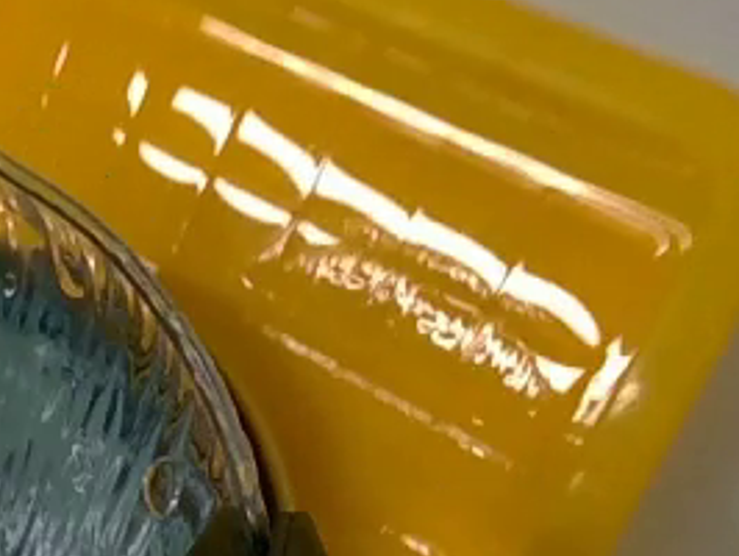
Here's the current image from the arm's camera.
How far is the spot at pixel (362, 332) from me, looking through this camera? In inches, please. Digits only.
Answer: 9.8
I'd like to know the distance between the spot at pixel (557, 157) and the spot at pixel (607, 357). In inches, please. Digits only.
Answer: 1.7
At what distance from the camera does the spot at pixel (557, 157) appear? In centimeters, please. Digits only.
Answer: 23.5
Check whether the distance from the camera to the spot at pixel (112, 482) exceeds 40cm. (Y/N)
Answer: N
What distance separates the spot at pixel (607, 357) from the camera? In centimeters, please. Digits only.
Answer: 23.2
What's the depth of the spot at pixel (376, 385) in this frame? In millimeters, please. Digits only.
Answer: 248
